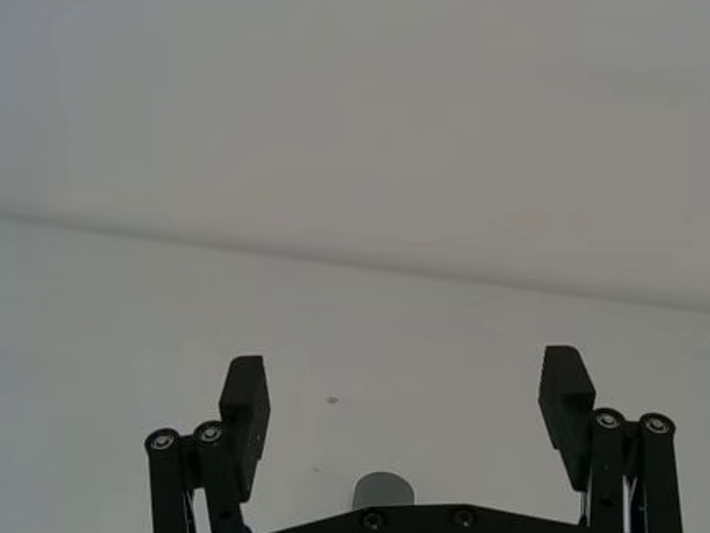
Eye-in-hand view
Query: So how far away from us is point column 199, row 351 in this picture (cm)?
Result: 38.5 centimeters
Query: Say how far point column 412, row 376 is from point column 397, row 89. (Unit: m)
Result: 0.174 meters
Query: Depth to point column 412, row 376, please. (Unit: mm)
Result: 362 millimeters
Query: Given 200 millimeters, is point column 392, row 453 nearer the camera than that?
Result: no
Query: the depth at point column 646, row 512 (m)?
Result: 0.125 meters
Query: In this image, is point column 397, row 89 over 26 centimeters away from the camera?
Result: yes
